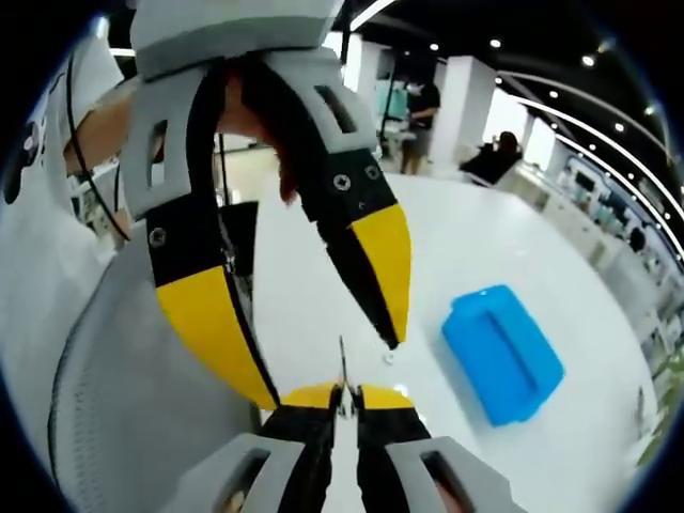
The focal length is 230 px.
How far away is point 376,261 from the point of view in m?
0.074

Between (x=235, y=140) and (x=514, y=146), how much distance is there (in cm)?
434.5

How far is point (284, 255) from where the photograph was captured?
1.152ft

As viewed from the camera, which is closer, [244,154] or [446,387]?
[446,387]

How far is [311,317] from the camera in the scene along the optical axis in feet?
0.898

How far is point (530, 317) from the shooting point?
0.230 meters

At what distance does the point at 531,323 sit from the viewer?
22.8 cm

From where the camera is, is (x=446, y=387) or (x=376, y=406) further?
(x=446, y=387)

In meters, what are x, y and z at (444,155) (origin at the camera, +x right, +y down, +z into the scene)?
(1.778, -2.093, 3.412)

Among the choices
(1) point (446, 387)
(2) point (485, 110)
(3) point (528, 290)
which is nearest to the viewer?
(1) point (446, 387)

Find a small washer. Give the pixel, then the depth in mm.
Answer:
(388,361), 240 mm

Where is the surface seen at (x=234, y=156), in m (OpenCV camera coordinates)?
(-1.967, -2.054, 3.314)

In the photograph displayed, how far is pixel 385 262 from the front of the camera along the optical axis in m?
0.075

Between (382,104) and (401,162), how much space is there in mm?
945

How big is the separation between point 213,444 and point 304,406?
160mm

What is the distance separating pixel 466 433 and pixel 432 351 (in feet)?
0.374

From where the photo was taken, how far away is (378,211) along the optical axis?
0.073 m

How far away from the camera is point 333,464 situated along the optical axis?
0.499 ft
